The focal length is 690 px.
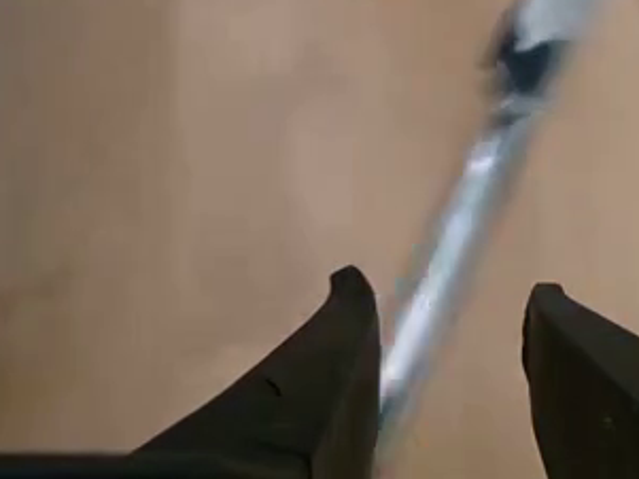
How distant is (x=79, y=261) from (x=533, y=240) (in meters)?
0.114

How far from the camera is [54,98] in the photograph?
20.0 cm

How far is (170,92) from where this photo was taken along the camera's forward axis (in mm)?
196

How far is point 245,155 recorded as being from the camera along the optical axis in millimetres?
186

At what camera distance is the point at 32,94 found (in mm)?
201

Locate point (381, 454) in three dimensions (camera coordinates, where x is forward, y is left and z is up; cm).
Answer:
(15.7, -1.4, -4.8)

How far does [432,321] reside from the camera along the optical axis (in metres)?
0.165

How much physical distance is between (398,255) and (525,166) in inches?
1.64

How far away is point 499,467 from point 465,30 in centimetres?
11.8

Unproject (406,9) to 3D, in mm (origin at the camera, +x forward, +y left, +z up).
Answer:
(197, -26, 68)

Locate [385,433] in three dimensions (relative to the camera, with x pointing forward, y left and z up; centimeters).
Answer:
(15.8, -1.5, -4.4)

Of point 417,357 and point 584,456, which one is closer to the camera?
point 584,456

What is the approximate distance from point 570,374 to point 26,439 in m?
0.130

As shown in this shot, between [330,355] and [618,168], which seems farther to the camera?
[618,168]

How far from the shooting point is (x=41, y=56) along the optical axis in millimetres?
206

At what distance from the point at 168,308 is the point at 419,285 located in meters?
0.061

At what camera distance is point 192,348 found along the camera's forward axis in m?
0.170

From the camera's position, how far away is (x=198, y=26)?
0.203 m

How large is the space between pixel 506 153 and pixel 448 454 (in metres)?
0.077

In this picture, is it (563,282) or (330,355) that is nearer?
(330,355)

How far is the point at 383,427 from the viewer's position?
158 mm
